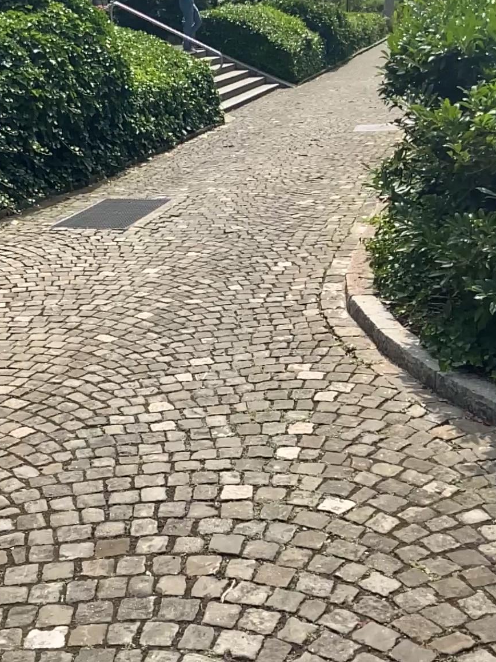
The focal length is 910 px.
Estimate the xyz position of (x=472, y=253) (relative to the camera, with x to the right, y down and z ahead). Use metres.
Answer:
(0.88, -0.30, 3.66)

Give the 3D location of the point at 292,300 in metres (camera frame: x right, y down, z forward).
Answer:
(0.24, -0.16, 4.94)

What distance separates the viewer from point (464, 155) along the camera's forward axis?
3844 millimetres

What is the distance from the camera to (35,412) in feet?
11.9

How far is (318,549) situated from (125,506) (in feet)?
2.14

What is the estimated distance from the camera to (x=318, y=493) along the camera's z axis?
9.59 ft

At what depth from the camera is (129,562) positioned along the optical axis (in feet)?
8.40

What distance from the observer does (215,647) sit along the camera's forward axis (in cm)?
218

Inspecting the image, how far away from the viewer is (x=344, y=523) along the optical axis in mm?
2738

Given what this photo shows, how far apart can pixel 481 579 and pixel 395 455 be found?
0.77m

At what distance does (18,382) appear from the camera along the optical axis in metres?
3.95

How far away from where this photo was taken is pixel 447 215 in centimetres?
408

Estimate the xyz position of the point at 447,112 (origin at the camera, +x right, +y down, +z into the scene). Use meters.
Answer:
(0.80, -0.88, 3.76)

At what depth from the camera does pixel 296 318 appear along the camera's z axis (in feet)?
15.3

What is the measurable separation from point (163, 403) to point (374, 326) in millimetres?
1242
